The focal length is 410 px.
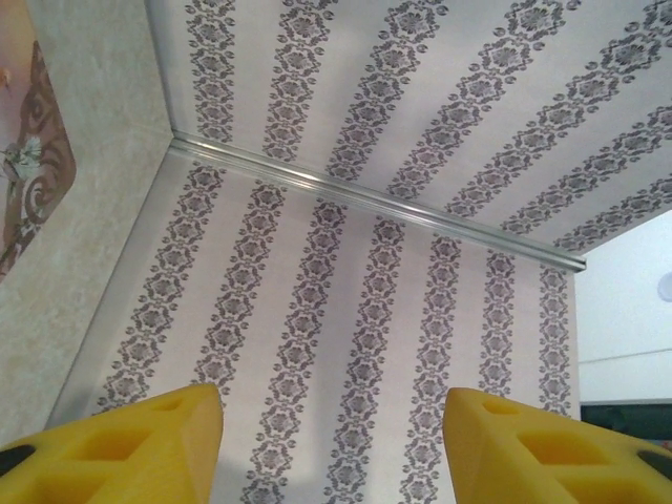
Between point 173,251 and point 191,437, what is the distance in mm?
762

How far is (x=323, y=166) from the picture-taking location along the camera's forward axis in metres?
0.855

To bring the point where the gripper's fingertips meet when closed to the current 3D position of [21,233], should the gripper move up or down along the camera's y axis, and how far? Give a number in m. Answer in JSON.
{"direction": "up", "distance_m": 0.049}

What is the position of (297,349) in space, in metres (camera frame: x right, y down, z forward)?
(-0.059, 0.175, 0.775)

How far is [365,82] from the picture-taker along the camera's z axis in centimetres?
63.6

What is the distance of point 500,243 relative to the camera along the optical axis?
0.935 m

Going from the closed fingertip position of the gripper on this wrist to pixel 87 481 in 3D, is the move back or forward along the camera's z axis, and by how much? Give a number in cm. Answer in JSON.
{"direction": "back", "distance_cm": 3.5}

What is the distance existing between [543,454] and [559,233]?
947mm

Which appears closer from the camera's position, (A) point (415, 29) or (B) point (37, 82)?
(B) point (37, 82)

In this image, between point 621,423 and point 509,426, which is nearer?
point 509,426

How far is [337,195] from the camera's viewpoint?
89.1 centimetres

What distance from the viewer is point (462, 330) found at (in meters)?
0.863

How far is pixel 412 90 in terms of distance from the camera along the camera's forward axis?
2.072 ft

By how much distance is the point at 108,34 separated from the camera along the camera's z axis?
0.464 meters

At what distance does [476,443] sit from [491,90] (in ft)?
2.055

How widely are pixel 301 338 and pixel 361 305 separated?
0.140 m

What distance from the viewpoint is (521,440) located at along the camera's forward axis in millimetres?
69

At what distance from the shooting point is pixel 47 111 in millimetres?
261

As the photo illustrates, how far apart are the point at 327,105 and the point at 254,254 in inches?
12.39

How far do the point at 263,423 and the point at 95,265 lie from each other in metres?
0.378

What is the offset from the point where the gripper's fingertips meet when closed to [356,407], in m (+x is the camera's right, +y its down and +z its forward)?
(0.050, 0.247, 0.668)

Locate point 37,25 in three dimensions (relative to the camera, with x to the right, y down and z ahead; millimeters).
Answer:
(-251, -197, 351)

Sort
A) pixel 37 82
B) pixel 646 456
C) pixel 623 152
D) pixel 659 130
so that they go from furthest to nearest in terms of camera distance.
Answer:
pixel 623 152 > pixel 659 130 > pixel 37 82 > pixel 646 456

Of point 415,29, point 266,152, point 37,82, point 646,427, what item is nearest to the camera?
point 37,82

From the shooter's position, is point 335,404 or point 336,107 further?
point 335,404

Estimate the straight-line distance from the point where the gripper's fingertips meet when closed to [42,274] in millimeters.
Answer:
500

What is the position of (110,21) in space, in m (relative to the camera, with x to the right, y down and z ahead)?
(-0.246, -0.264, 0.461)
